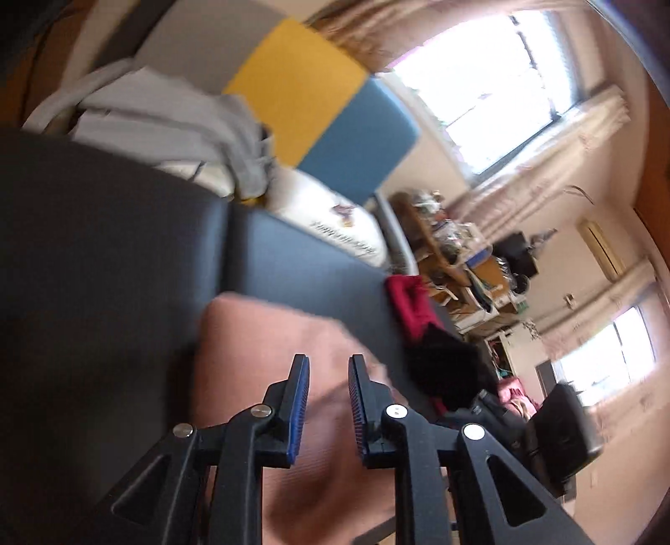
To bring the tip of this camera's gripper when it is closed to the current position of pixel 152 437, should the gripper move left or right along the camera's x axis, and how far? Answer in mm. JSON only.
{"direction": "left", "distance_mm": 162}

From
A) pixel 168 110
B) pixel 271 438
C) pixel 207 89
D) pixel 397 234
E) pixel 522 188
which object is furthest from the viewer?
pixel 522 188

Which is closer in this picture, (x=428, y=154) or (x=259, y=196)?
(x=259, y=196)

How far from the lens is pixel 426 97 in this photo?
1.005 m

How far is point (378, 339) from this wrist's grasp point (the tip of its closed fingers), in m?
0.386

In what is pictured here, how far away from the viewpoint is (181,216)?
1.040ft

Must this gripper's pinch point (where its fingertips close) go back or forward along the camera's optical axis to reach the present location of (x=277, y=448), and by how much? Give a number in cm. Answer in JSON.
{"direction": "back", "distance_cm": 6.3}

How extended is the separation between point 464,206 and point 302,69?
1.363 m

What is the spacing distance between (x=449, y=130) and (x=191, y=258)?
1.536 m

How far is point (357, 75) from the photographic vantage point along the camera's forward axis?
2.218 feet

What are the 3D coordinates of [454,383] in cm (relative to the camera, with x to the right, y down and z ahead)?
(26.8, 19.6, 48.5)

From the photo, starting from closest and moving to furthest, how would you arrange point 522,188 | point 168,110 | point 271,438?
1. point 271,438
2. point 168,110
3. point 522,188

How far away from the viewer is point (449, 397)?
0.496 m

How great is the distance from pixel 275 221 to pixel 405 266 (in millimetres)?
571

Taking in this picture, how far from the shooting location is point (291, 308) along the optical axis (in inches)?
14.98

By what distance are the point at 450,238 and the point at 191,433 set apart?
145.3cm

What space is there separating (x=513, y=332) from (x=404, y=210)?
214.3cm

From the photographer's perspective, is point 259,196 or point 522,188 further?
point 522,188

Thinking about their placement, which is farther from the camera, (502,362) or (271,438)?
(502,362)

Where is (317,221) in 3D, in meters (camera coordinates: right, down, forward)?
(-0.037, -0.214, 0.762)

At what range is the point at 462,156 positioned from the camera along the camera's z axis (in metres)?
1.309

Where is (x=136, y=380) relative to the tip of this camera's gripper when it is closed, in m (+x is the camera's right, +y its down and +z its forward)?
(-0.184, 0.049, 0.054)

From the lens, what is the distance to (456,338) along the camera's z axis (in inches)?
20.79

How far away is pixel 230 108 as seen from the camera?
58.0cm

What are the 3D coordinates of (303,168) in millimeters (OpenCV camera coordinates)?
(-99, -461, 888)

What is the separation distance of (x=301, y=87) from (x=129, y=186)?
2.224 feet

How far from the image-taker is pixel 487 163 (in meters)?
1.395
